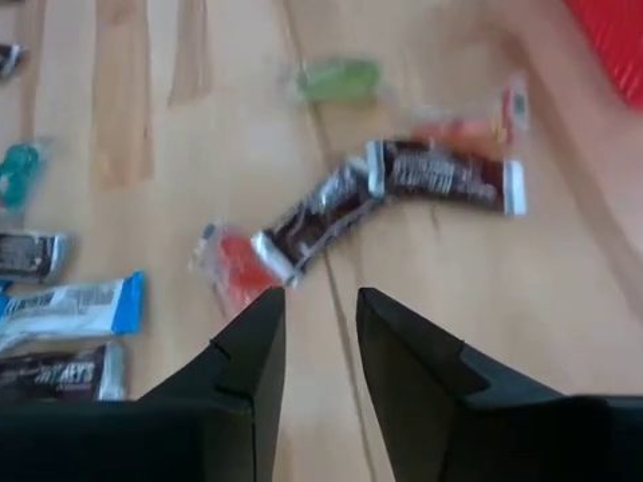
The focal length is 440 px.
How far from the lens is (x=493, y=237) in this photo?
8.10 inches

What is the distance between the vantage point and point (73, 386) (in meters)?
0.20

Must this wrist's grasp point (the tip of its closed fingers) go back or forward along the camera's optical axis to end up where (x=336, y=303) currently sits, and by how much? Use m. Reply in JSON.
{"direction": "forward", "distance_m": 0.095}

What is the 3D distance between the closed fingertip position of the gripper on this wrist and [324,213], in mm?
102

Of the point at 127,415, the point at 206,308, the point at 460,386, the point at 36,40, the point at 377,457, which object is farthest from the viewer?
the point at 36,40

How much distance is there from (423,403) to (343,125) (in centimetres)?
19.2

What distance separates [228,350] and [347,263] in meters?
0.14

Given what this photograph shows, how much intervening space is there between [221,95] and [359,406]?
0.633ft

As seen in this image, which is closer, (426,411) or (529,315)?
(426,411)

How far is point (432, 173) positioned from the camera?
20.5 cm

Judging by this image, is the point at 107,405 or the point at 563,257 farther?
the point at 563,257

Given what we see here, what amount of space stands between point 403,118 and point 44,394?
0.742ft

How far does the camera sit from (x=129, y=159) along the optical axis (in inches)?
10.02

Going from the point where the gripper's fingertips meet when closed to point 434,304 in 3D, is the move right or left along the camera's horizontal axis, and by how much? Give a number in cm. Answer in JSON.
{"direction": "right", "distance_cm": 4.7}

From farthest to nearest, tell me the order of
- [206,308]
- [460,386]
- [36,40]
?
[36,40] > [206,308] > [460,386]

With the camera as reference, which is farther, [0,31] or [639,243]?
[0,31]

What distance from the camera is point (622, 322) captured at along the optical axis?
18.5 cm

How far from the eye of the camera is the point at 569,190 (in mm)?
209

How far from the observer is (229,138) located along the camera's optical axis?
249mm

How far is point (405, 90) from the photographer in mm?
244

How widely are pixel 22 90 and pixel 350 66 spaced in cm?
23.6

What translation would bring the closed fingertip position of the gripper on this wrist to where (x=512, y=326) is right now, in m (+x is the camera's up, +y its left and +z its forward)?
(-0.018, -0.078, 0.080)

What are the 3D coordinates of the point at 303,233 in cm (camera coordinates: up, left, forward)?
(0.4, 0.9, 20.7)

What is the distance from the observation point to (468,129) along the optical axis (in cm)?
21.3

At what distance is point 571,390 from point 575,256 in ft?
0.19

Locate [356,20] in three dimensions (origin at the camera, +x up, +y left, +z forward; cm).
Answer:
(13.6, -2.1, 26.9)

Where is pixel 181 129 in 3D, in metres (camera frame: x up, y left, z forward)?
(0.068, 0.085, 0.257)
